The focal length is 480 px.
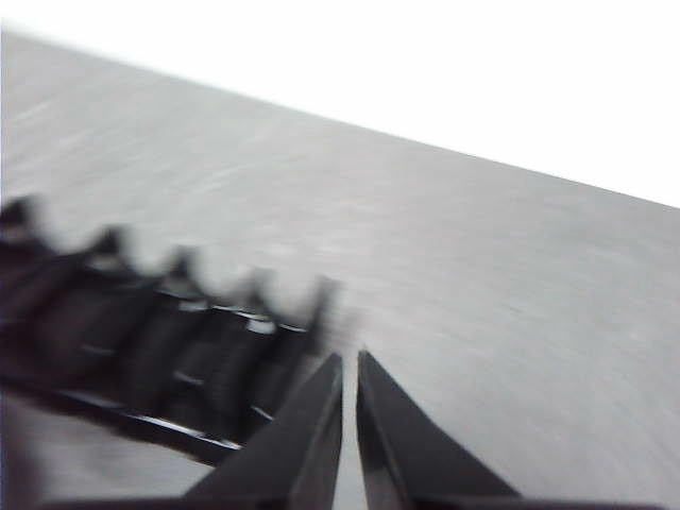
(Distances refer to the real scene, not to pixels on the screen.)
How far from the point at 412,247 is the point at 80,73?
52.8cm

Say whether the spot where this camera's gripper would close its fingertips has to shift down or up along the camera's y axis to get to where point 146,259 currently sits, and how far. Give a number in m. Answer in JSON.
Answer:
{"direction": "up", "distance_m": 0.024}

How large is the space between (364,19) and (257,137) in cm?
19.7

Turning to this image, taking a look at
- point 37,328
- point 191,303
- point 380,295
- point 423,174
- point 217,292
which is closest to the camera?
point 37,328

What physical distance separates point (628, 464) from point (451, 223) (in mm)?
284

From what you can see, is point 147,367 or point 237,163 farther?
point 237,163

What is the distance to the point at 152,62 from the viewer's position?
717mm

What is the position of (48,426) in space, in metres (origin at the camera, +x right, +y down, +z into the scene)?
(-0.194, 0.112, 0.310)

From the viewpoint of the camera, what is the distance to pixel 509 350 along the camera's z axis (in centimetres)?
42.0

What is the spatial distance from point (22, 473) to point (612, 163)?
0.677m

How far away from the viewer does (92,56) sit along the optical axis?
71.2 cm

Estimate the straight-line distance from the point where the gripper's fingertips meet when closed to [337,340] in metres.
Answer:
0.279

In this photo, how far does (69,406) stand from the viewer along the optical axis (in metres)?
0.312

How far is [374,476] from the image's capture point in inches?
3.80

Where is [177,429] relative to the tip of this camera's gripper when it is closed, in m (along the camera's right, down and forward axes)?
(-0.108, 0.082, 0.180)

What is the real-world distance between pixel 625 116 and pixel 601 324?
0.277 meters

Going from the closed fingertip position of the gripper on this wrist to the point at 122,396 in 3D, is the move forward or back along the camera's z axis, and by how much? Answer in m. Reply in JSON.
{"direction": "forward", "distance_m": 0.184}

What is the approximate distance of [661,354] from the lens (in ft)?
1.451

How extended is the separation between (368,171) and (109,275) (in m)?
0.329

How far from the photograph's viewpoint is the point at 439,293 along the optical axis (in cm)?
45.8

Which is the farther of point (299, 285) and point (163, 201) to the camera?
point (163, 201)

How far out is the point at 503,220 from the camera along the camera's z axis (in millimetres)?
564

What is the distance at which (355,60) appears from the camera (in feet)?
2.066

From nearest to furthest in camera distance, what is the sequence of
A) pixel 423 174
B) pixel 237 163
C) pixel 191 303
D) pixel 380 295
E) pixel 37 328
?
pixel 37 328, pixel 191 303, pixel 380 295, pixel 237 163, pixel 423 174

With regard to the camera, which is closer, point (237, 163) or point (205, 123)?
point (237, 163)

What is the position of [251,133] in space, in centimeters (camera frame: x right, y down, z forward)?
(-12.6, -15.6, 62.1)

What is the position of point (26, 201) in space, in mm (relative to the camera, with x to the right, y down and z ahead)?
(-246, -40, 366)
